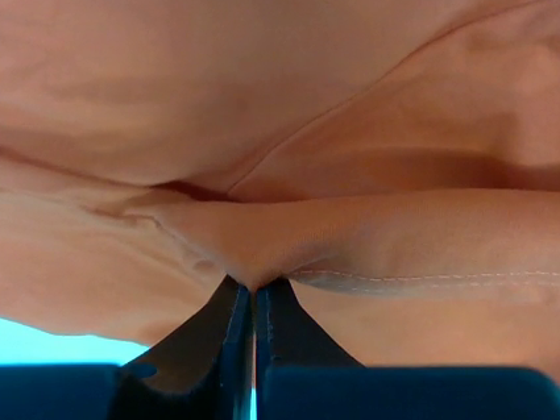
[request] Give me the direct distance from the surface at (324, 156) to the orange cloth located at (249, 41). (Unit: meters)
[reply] Straight line: 0.04 m.
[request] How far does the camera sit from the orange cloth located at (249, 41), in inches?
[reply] The depth is 6 in.
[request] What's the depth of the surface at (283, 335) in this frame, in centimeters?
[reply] 9 cm.
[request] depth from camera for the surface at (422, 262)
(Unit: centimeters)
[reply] Looks like 16 cm.
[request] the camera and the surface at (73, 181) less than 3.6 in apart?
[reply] no
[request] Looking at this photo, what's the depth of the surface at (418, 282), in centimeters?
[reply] Its depth is about 17 cm.
